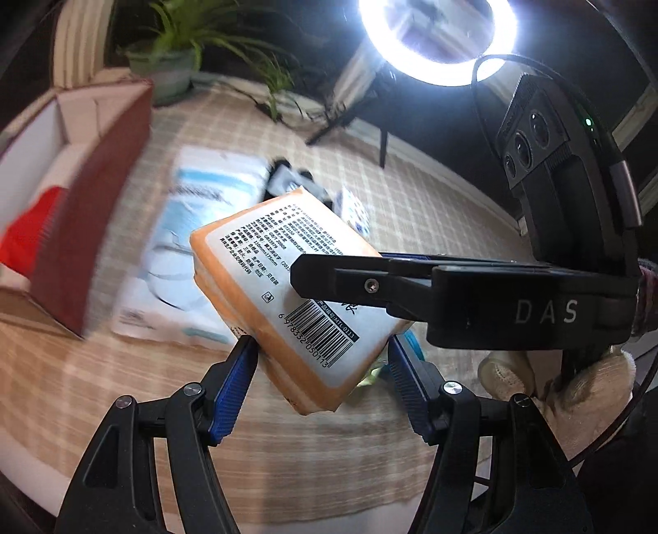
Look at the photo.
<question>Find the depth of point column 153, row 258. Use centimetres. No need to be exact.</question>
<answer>About 20cm</answer>
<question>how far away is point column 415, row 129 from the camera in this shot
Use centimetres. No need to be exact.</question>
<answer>About 55cm</answer>
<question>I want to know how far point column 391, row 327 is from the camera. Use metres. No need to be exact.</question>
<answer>About 0.11m</answer>
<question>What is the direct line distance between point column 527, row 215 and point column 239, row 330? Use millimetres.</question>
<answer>About 169mm</answer>
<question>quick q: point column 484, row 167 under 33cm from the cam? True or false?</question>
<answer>False</answer>
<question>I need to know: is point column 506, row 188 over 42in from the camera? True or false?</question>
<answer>False</answer>
